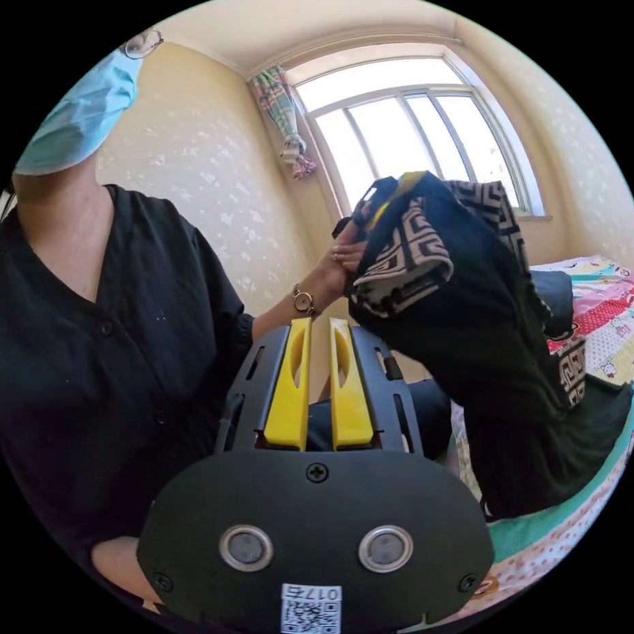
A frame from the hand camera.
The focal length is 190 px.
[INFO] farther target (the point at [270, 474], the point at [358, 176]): point at [358, 176]
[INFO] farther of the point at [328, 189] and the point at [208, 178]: point at [328, 189]
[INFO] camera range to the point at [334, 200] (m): 1.86
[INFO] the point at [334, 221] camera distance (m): 1.94
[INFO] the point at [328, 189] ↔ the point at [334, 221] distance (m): 0.36
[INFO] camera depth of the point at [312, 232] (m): 2.06
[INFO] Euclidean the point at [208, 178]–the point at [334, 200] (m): 1.35
